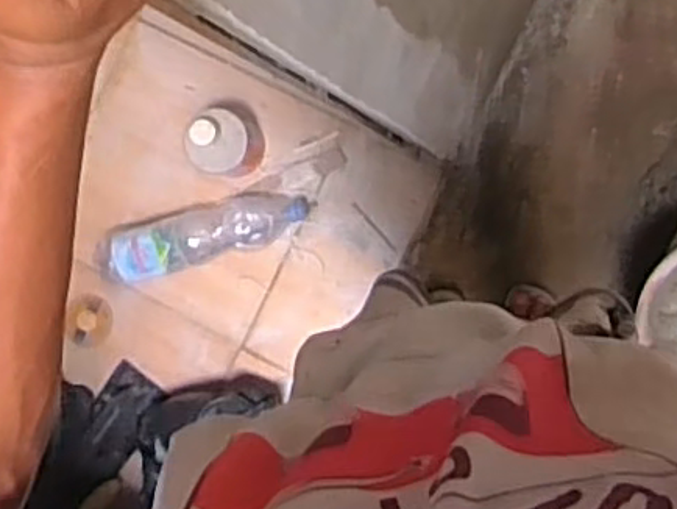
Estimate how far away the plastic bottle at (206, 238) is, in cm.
144.0
